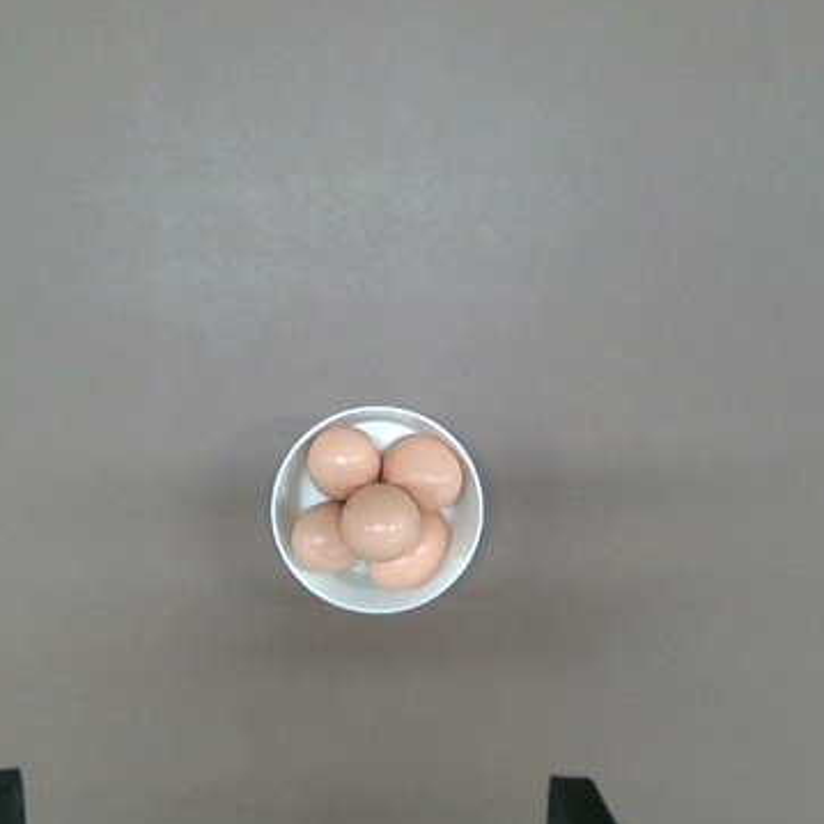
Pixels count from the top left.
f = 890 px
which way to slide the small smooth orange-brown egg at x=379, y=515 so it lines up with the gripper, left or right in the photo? left
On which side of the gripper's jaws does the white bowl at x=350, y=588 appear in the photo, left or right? right
